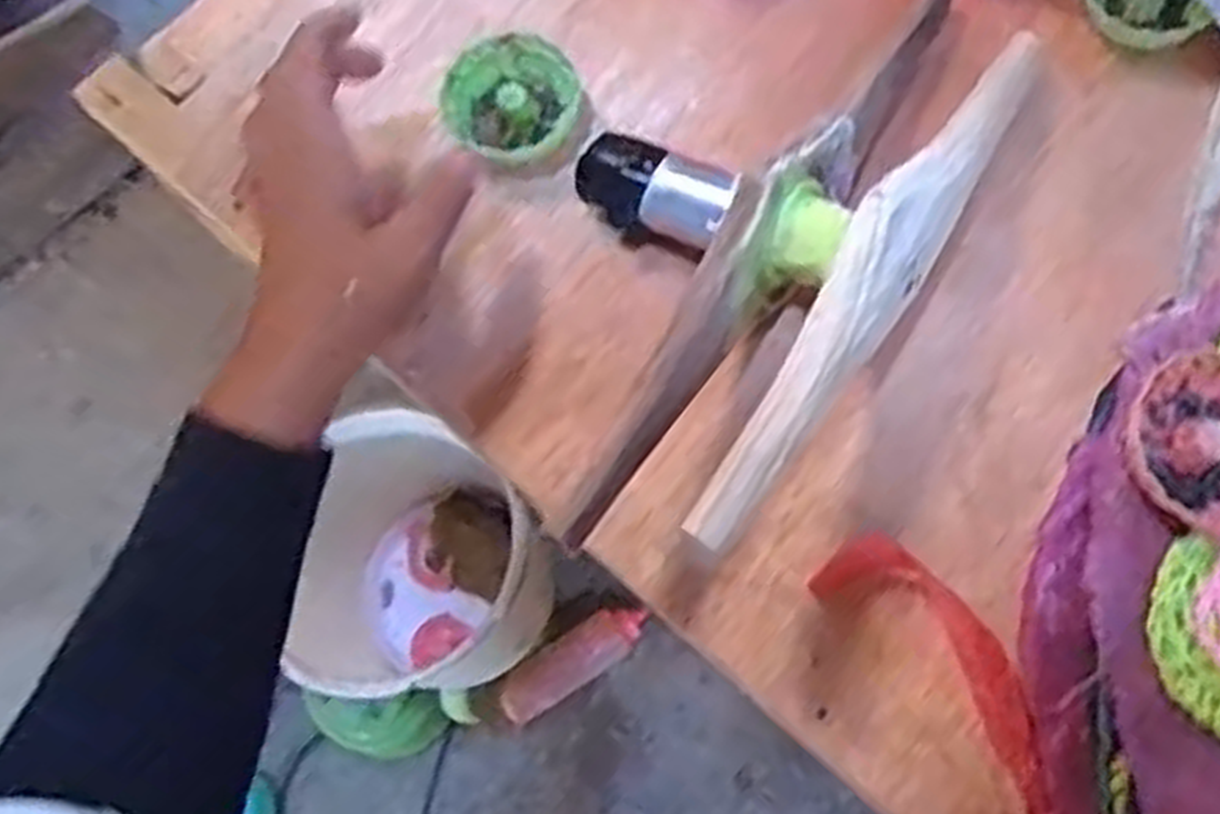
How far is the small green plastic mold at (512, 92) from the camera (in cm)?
53.0
